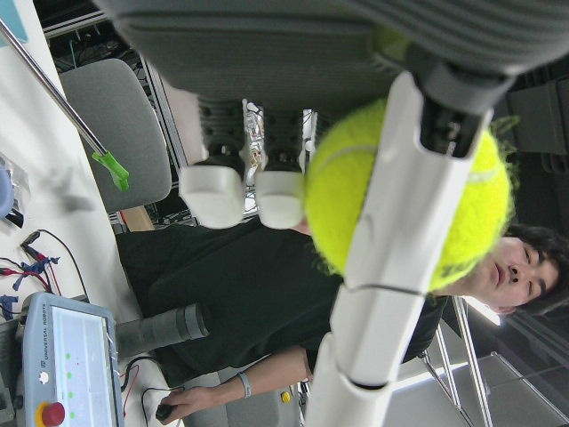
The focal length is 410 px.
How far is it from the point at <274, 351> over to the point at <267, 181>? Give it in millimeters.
It's about 1166 mm.
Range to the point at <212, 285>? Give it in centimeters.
Looks like 111.5 cm.
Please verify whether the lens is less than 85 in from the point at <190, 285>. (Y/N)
Y
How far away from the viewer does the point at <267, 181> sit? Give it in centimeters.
About 15.4 cm.
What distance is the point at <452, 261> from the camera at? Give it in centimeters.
The camera is 14.8 cm from the point at <452, 261>.
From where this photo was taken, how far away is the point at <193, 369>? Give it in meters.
Maybe 1.172 m.
